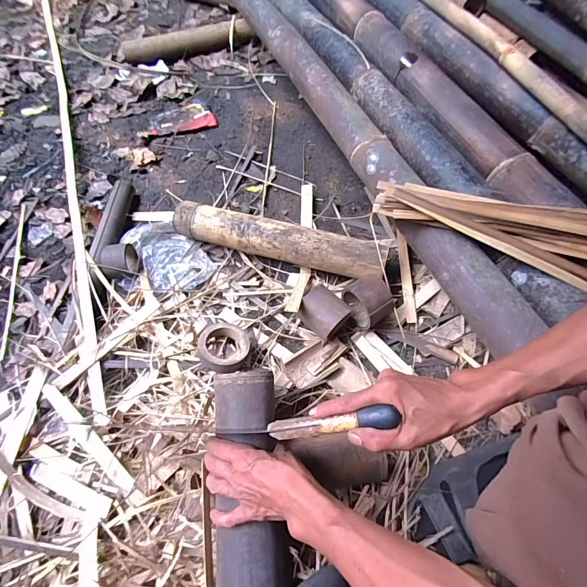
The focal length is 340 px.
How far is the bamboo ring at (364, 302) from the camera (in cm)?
61.4
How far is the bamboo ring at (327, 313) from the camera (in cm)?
61.4
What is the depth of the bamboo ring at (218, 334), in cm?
59.4
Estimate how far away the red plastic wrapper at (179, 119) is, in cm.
97.3
